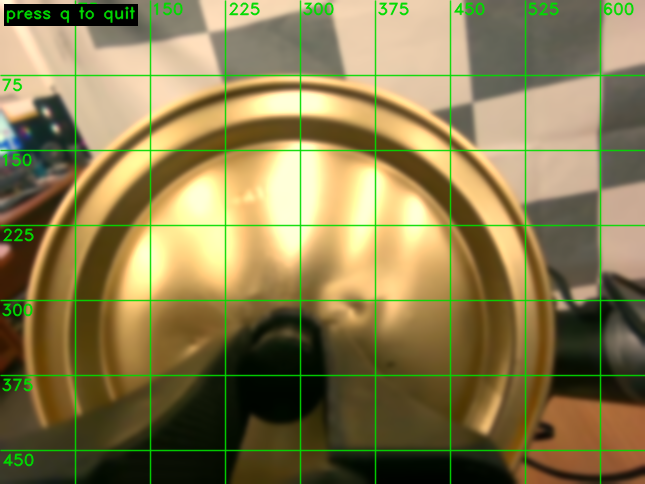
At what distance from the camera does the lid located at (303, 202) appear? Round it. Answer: That's 15 cm.
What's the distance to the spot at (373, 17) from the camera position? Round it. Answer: Somewhere near 49 cm.
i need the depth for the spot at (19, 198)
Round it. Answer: About 265 cm from the camera.
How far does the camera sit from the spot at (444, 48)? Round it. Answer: It's roughly 49 cm from the lens.
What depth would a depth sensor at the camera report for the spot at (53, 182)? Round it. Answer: It's about 300 cm away.
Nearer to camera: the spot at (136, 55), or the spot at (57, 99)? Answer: Should be the spot at (136, 55).
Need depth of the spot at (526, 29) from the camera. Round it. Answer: The spot at (526, 29) sits about 48 cm away.
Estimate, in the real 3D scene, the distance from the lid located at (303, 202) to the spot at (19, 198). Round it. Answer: ~329 cm
